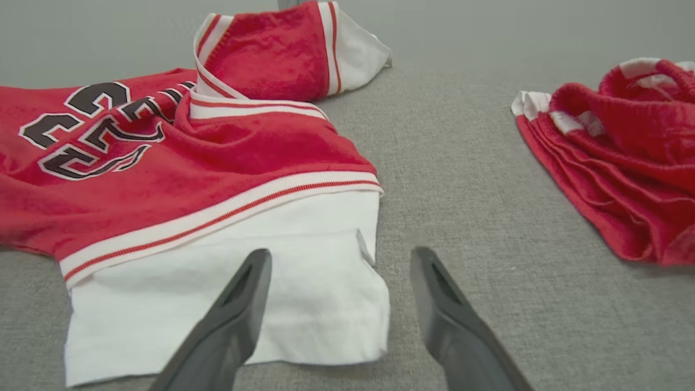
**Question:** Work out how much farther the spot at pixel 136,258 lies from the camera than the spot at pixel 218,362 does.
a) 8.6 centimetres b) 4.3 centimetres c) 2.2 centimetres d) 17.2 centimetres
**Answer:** a) 8.6 centimetres

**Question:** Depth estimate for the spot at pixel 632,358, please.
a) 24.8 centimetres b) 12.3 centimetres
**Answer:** b) 12.3 centimetres

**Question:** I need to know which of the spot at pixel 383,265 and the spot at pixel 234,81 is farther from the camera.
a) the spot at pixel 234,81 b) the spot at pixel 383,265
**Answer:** a) the spot at pixel 234,81

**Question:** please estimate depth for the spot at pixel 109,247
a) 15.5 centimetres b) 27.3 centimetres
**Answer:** a) 15.5 centimetres

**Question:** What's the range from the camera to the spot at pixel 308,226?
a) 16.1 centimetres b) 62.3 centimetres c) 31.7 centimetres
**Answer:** a) 16.1 centimetres

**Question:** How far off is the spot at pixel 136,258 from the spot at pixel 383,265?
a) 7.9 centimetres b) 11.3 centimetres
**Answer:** b) 11.3 centimetres

